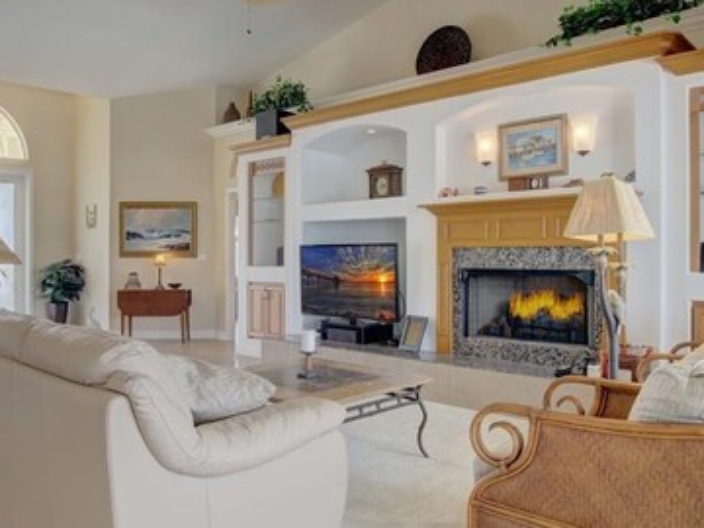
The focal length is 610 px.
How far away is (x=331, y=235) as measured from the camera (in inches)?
274

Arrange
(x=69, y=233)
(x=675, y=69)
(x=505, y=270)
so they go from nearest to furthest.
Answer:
(x=675, y=69), (x=505, y=270), (x=69, y=233)

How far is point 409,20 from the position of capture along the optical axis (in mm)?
6708

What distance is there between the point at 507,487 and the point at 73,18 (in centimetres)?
654

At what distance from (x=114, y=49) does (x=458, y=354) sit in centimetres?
536

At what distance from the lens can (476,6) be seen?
6162 mm

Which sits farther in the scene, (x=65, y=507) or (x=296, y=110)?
(x=296, y=110)

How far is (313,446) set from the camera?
2179mm

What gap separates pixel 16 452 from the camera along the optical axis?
7.07 feet

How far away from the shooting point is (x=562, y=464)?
2.04 meters

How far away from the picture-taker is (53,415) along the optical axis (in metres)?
1.87

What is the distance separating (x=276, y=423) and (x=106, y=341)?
61 cm

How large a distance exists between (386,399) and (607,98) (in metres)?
3.11

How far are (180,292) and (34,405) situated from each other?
21.3ft

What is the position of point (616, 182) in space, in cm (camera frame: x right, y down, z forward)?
(135, -42, 328)

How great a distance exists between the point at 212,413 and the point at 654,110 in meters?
4.00

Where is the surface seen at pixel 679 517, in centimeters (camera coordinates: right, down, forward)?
(93, 73, 185)

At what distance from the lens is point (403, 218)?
6.23 metres

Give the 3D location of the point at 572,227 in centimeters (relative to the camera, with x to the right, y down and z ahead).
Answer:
(116, -19, 337)

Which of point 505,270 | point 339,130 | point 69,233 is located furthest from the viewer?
point 69,233

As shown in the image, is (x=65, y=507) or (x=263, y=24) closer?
(x=65, y=507)

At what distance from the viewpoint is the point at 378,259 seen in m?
6.26

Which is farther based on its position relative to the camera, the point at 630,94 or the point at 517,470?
the point at 630,94
